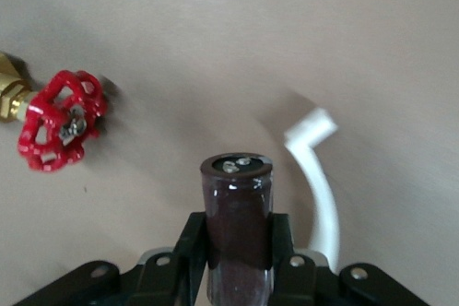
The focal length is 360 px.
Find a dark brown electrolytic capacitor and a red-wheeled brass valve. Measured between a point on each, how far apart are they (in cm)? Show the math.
Dark brown electrolytic capacitor: pixel (238, 229), depth ≈ 14.0 cm
Red-wheeled brass valve: pixel (55, 119), depth ≈ 15.6 cm
Difference in the image plane ≈ 9.2 cm
Depth difference = 15.6 - 14.0 = 1.6 cm
Distance = √(difference in the image plane² + depth difference²) = √(9.2² + 1.6²) = 9.3 cm
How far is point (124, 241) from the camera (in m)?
0.21
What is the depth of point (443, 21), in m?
0.20
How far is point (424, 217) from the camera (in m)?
0.21
